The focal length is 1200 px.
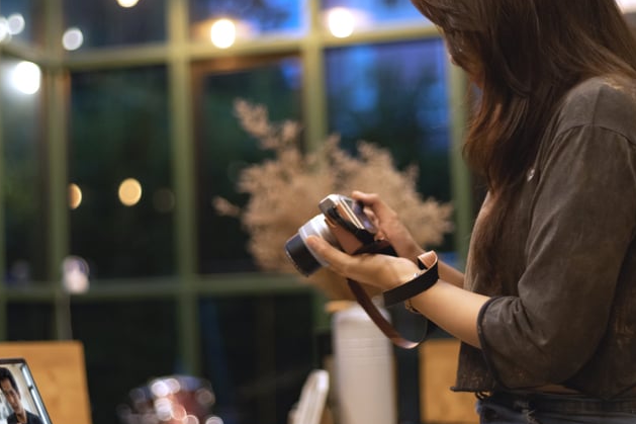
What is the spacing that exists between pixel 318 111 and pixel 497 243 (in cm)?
465

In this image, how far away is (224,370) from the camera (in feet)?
20.5

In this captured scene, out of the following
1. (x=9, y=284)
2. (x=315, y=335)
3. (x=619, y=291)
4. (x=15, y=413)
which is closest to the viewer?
(x=619, y=291)

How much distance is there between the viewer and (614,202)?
4.79 feet

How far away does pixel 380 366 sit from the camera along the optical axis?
3067mm

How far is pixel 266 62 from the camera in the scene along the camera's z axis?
640 cm

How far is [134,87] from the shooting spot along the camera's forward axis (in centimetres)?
650

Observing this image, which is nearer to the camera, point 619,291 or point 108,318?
point 619,291

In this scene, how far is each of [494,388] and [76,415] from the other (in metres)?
2.00

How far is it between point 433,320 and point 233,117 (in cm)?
487

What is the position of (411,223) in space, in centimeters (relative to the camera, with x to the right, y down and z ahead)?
(29, 3, 379)

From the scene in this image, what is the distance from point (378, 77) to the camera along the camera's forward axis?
624cm

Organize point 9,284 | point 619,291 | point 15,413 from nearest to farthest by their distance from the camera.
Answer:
point 619,291 → point 15,413 → point 9,284

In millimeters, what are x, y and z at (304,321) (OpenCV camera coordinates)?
(-68, 563, 6181)

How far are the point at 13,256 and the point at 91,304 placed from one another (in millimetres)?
521

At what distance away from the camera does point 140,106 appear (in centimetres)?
647

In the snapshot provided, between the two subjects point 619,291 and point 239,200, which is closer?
point 619,291

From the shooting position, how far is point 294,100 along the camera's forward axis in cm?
636

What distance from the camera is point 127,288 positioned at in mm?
6371

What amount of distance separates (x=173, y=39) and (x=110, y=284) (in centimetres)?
136

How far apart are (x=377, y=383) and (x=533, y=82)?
1.54 meters

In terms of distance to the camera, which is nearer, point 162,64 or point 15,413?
point 15,413

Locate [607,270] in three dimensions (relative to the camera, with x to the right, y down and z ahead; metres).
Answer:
(0.34, 0.07, 1.45)
